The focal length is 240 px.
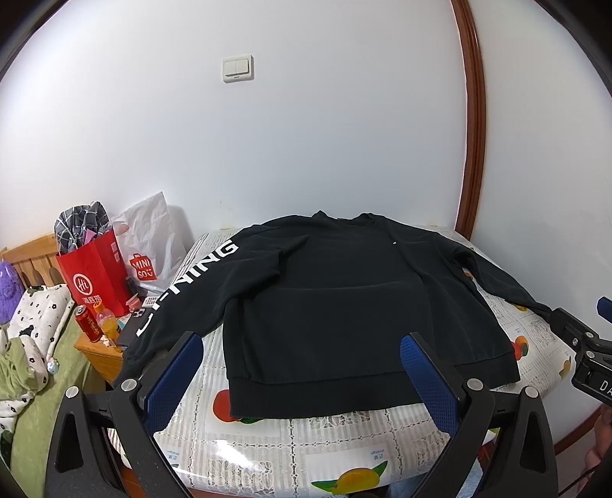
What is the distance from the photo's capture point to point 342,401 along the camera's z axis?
252mm

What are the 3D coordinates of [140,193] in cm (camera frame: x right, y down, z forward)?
(-57.3, -20.4, 66.6)

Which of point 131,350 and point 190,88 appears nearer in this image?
point 131,350

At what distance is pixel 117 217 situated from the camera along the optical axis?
21.05 inches

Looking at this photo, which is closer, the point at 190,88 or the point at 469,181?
the point at 190,88

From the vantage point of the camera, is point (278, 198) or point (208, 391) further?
point (278, 198)

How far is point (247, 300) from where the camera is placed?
1.388ft

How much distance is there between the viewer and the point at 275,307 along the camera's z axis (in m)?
0.41

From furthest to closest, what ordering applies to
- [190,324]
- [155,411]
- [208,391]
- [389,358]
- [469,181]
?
1. [469,181]
2. [190,324]
3. [389,358]
4. [208,391]
5. [155,411]

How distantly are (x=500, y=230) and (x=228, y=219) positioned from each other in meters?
0.93

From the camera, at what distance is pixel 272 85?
0.57 m

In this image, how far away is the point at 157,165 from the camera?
634 mm

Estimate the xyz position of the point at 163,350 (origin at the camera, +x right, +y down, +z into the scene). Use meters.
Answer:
(-0.237, 0.164, 0.314)

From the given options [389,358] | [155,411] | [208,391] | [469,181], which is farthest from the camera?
[469,181]

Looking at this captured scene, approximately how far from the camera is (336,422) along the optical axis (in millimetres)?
230

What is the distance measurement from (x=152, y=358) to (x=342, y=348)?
30.9cm

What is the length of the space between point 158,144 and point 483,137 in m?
1.11

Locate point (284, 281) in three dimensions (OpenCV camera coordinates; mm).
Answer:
(-44, 67, 480)

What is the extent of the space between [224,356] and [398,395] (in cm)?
24.3

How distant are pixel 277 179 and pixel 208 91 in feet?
1.20

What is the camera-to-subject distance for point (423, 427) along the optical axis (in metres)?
0.21

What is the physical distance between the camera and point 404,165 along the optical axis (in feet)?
2.33

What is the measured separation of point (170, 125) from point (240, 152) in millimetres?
260
